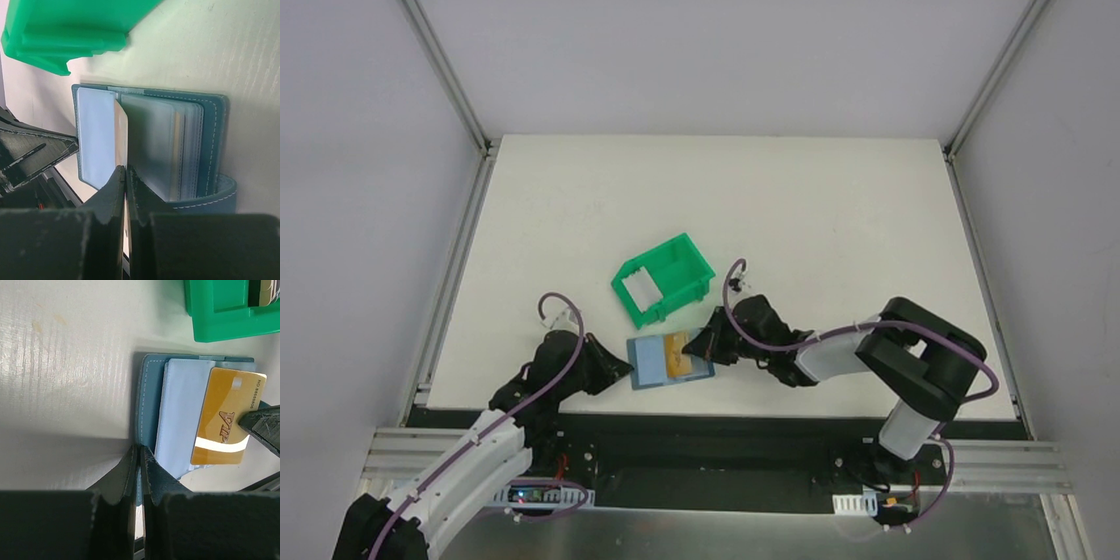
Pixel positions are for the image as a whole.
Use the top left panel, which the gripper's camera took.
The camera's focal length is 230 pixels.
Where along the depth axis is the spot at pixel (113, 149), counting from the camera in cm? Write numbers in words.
nineteen centimetres
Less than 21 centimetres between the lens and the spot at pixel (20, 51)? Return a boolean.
true
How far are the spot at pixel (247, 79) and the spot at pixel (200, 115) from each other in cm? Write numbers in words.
three centimetres
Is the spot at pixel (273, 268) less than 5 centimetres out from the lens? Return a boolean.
true
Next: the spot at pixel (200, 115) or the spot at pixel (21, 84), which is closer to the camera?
the spot at pixel (200, 115)
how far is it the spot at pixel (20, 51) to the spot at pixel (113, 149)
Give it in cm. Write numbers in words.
ten centimetres
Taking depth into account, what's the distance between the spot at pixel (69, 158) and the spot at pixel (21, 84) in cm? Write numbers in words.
twenty centimetres
